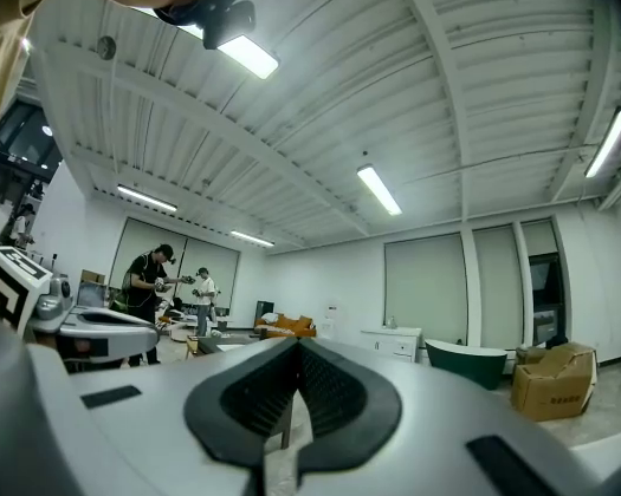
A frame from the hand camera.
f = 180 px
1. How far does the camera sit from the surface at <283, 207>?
About 319.8 centimetres
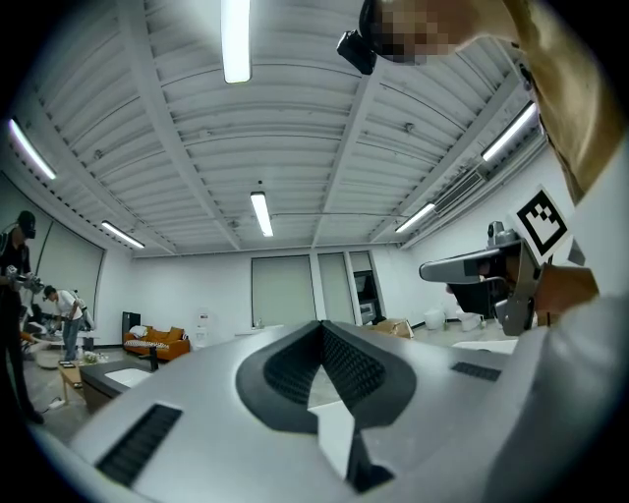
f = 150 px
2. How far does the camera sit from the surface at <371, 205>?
About 272.6 centimetres
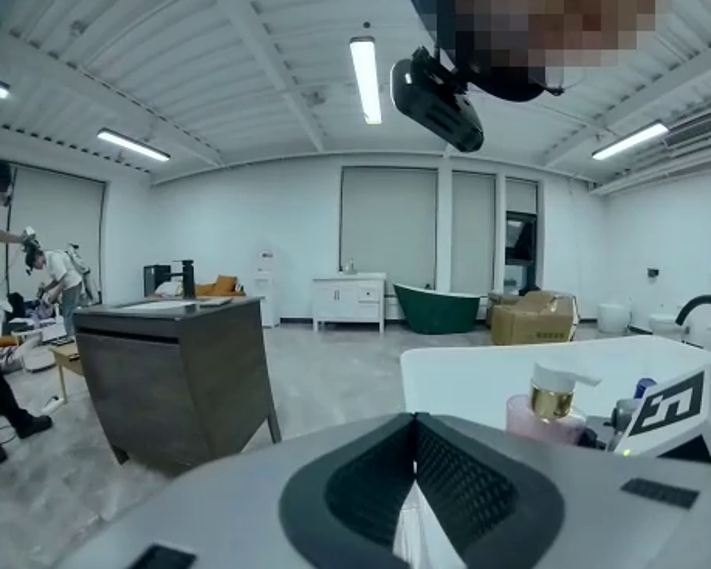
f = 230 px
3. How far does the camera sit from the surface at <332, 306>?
About 310.3 centimetres
